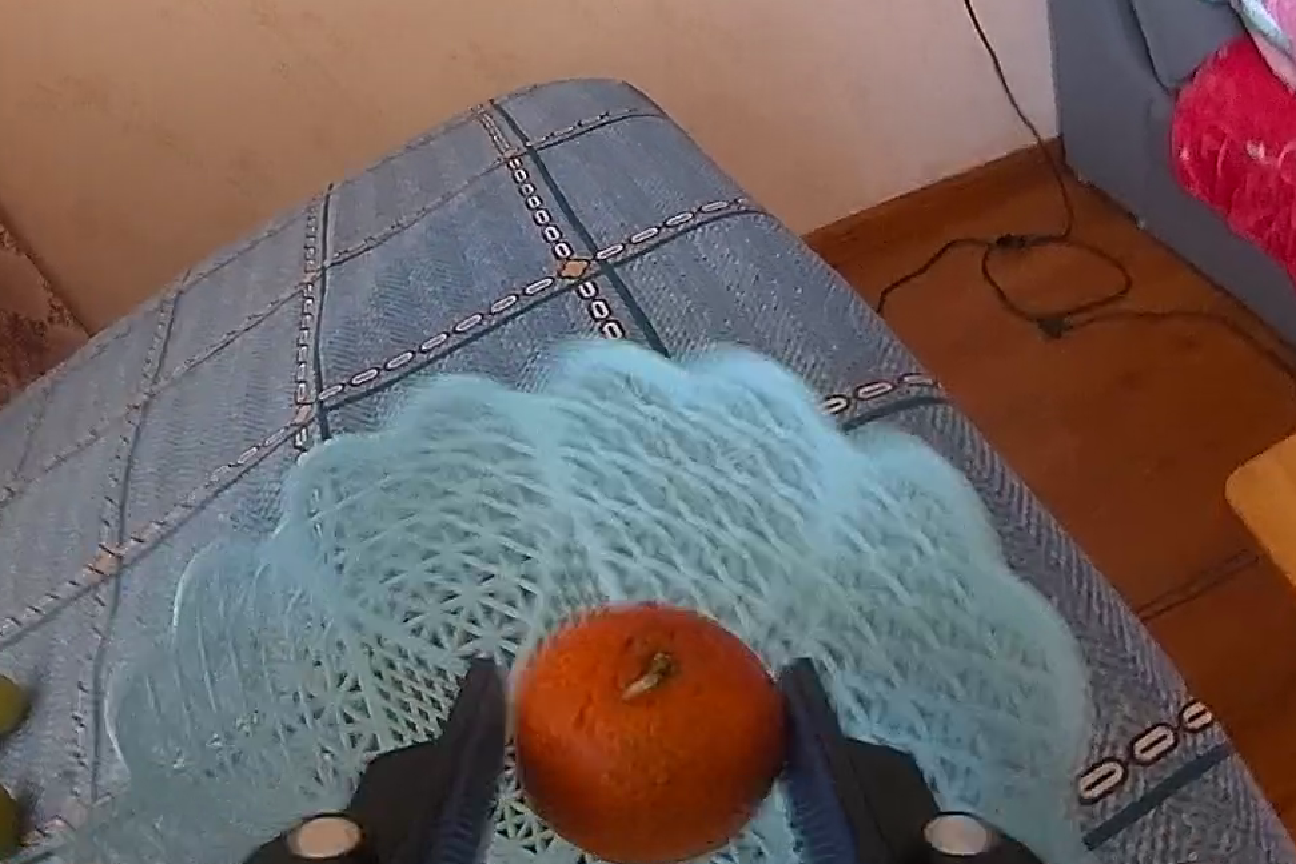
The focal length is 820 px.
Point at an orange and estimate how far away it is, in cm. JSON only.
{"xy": [646, 713], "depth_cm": 9.7}
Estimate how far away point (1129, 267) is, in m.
1.194
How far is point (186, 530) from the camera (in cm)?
30.8
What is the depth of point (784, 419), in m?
0.171
